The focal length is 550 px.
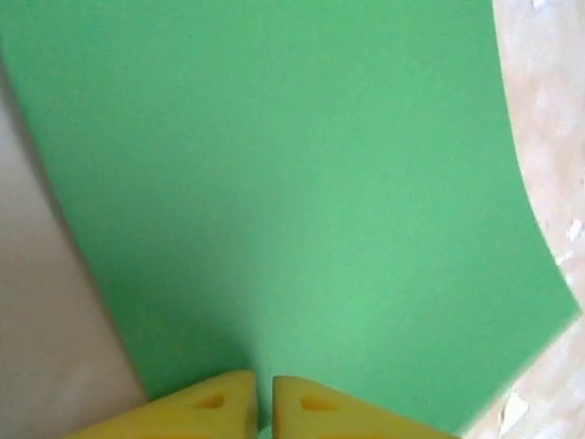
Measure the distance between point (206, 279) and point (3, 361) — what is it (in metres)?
0.030

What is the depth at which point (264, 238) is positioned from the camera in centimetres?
8.8

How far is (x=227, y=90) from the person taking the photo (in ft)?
0.256

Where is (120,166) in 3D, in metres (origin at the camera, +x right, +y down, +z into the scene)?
(-0.023, -0.007, 0.070)

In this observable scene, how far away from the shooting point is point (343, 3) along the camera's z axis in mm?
89

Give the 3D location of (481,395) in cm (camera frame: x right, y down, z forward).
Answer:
(4.9, 4.6, 14.7)

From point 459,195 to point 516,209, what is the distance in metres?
0.027

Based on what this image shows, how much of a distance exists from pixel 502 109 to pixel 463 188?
0.070ft

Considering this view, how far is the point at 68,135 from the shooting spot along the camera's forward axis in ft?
0.214

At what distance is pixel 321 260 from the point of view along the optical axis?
0.098 m

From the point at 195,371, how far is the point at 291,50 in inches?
2.06

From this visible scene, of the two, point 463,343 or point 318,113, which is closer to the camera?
point 318,113

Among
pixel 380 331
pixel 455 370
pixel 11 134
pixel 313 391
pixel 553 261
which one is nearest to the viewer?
pixel 11 134

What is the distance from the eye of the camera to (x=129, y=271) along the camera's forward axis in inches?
2.95

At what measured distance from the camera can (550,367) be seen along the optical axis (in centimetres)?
17.8

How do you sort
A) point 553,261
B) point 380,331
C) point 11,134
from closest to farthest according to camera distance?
point 11,134, point 380,331, point 553,261

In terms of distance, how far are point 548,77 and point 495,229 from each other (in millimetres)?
41

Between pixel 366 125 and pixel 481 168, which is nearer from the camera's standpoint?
pixel 366 125

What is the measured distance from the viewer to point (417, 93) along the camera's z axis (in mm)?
105

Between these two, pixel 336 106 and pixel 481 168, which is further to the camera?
pixel 481 168

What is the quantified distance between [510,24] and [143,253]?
3.82 inches

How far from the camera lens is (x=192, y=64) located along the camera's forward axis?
7.4cm

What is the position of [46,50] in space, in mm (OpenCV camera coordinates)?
(-29, -20, 61)
